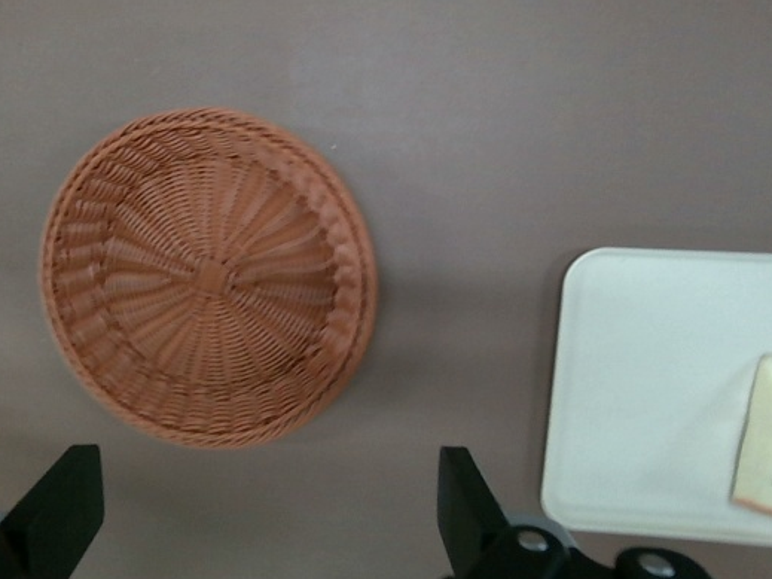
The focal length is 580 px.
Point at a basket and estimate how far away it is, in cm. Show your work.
Location: (210, 279)
Edge pixels: (208, 109), (208, 447)
Span in pixels = 447 - 109 = 338 px
True span ~ 29.1 cm
Depth = focal length * true span / span in pixels = 580 * 29.1 / 338 = 49.9 cm
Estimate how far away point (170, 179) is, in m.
0.517
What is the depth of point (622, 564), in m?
0.096
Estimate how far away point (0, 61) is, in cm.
52.8
